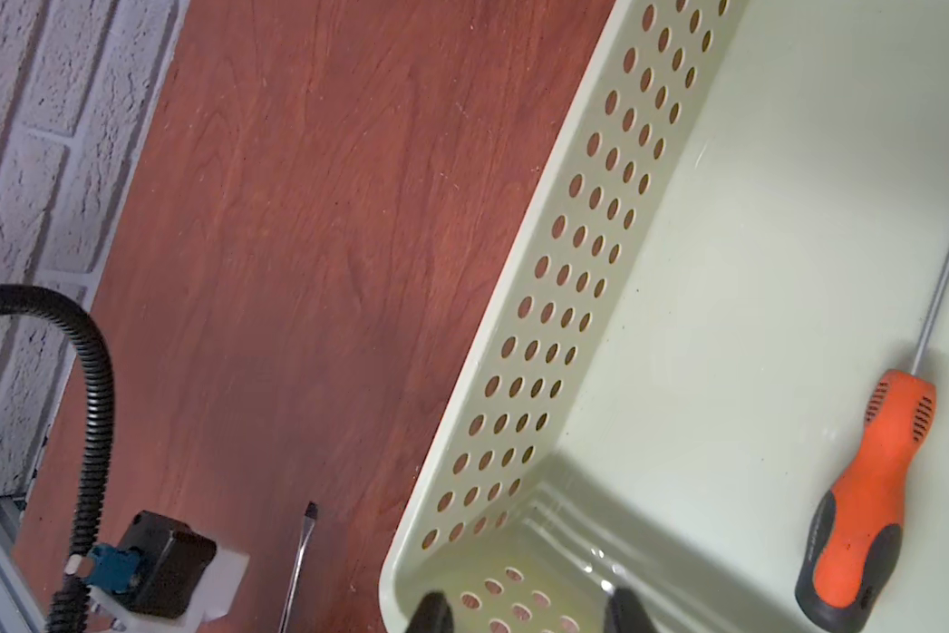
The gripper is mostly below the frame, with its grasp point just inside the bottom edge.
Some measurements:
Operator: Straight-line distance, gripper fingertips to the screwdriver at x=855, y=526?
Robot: The screwdriver at x=855, y=526 is 5.7 inches away.
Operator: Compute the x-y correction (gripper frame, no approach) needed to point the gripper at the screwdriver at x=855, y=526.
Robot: You'd move 4.0 inches to the right and 2.6 inches down.
